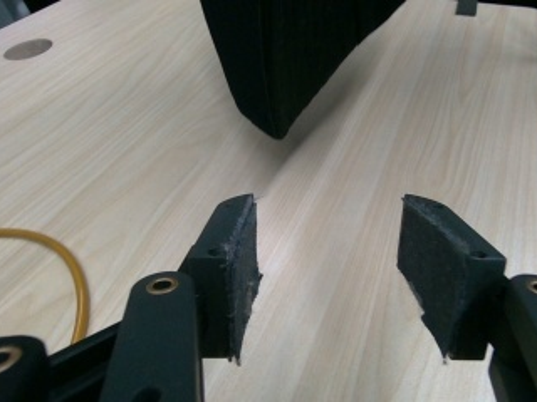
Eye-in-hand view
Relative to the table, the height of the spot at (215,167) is 0.00m.
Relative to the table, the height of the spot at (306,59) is 0.07m.
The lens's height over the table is 0.17m.
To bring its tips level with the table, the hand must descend 0.08m.
